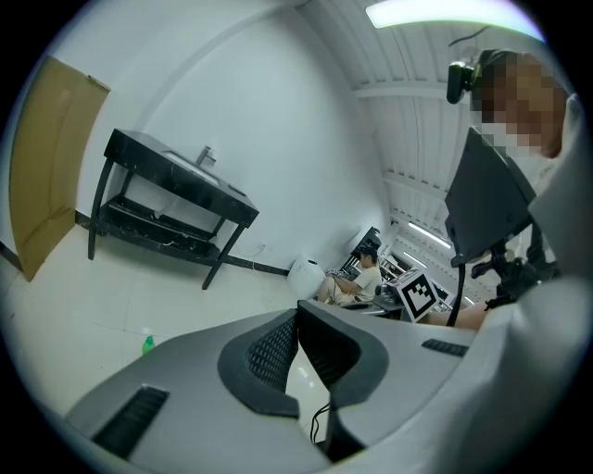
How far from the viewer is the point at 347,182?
2010 millimetres

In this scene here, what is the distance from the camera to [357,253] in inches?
103.15

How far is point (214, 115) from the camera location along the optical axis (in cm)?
78.7

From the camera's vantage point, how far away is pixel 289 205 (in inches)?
64.94

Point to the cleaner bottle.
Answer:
(146, 346)

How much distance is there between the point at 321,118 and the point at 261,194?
3.512 feet

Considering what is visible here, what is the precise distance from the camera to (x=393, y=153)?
1.932 m

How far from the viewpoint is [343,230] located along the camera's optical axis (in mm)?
2651

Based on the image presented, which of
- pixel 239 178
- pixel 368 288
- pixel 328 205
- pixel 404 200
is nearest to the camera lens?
pixel 239 178

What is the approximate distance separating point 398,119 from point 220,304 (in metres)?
2.940

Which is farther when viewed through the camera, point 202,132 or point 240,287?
point 240,287

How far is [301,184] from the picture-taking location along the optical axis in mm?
1583

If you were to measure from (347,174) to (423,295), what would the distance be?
2.089m

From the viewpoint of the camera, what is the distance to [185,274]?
3.292 ft

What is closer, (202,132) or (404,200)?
(202,132)

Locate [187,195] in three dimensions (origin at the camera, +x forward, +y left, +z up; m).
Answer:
(0.630, 0.601, 0.215)

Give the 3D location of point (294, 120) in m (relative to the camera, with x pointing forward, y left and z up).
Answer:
(1.134, 0.040, 1.112)

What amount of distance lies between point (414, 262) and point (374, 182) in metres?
4.157
